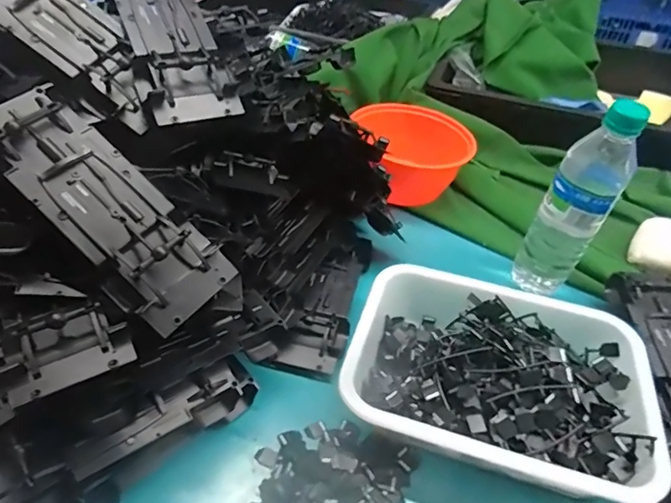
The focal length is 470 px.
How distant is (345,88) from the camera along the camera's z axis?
0.74 m

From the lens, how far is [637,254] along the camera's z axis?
0.58m

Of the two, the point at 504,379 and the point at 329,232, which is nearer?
the point at 504,379

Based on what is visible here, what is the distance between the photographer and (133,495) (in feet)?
1.14

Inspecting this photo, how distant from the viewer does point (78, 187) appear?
1.074 ft

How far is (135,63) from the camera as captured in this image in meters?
0.39

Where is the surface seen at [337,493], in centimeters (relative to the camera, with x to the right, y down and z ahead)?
(0.2, 18.4, 35.5)

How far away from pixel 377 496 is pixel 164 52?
39.6 centimetres

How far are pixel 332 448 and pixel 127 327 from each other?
0.608ft

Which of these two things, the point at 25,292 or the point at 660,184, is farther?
the point at 660,184

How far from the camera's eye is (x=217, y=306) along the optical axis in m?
0.35

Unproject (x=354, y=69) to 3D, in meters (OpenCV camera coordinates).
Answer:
(0.029, -0.278, 0.734)

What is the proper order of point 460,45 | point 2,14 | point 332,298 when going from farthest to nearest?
point 460,45, point 332,298, point 2,14

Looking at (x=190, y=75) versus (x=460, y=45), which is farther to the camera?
(x=460, y=45)

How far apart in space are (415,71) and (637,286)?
0.44 m

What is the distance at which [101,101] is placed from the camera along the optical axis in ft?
1.30

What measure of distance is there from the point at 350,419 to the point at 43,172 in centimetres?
30.6

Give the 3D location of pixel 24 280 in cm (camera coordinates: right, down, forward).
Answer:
(-21.2, 2.0, 32.3)

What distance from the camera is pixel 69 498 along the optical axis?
32.0 cm

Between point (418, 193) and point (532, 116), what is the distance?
0.24 metres

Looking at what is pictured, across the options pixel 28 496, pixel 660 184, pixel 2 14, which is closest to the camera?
pixel 28 496

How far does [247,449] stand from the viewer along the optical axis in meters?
0.39

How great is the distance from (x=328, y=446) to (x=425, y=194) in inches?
14.85
